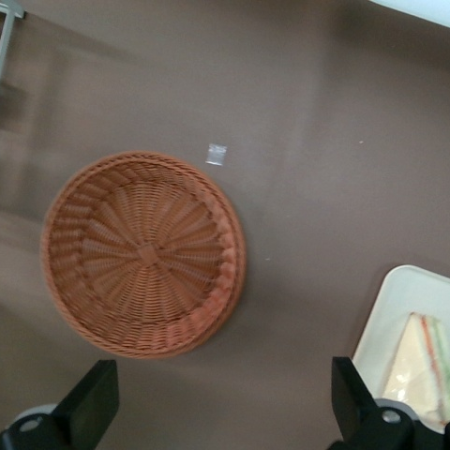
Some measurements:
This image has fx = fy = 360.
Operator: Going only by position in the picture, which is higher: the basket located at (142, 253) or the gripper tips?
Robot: the basket located at (142, 253)
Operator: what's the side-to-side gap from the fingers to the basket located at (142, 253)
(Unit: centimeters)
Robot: left 14.7 cm
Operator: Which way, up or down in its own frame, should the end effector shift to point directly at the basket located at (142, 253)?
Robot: down
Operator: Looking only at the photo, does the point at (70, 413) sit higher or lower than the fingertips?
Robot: lower
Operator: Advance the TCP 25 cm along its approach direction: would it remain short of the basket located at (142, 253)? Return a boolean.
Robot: true
